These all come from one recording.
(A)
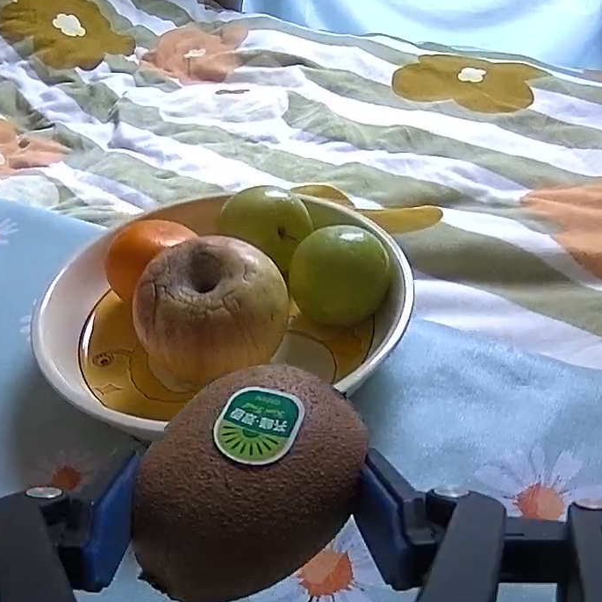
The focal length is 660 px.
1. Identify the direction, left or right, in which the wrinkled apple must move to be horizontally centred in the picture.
right
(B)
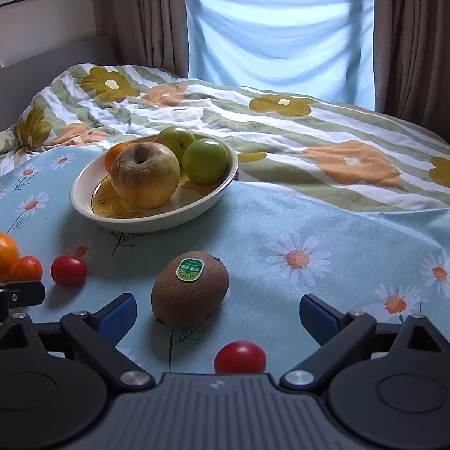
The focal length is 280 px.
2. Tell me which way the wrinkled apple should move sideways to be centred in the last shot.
right
